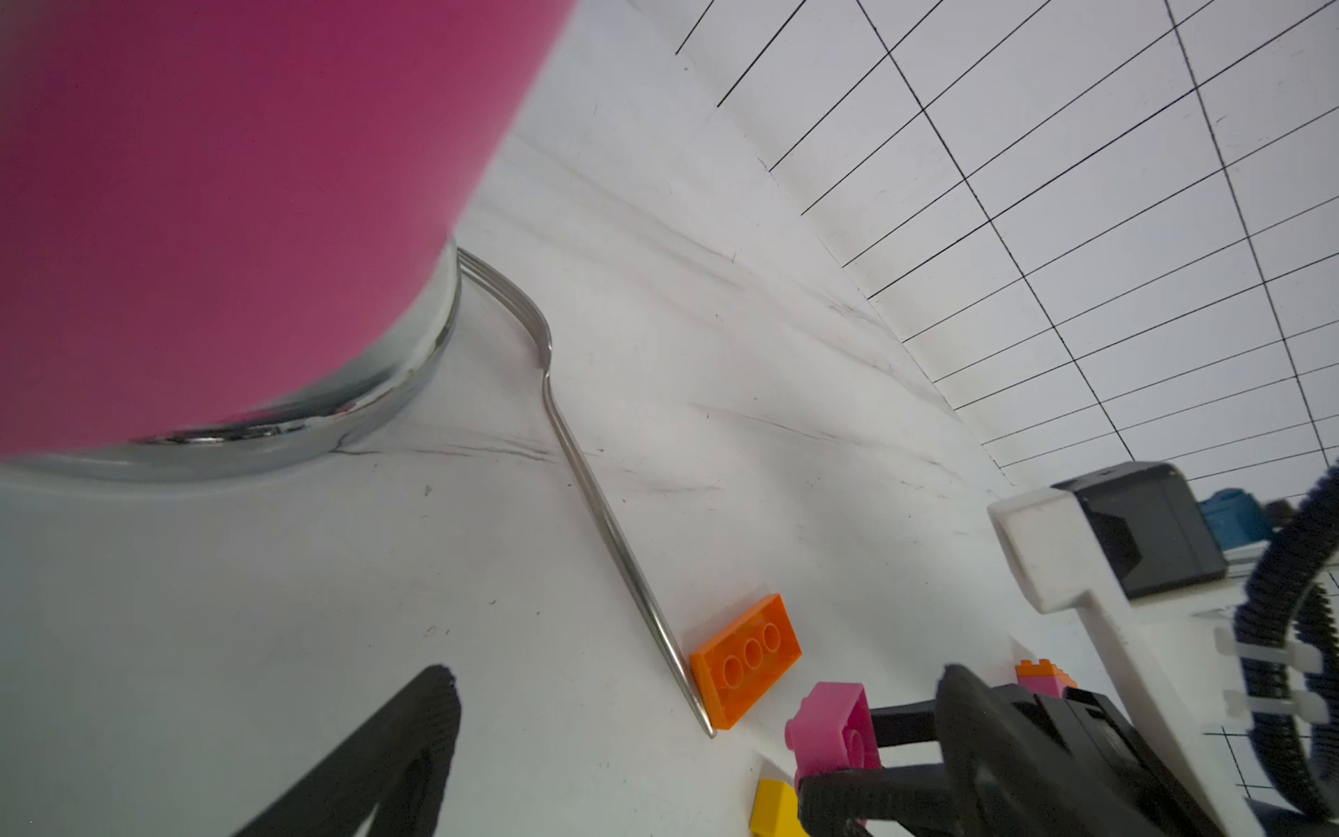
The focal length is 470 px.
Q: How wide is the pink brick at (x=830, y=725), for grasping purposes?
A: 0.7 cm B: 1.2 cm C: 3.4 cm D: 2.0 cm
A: C
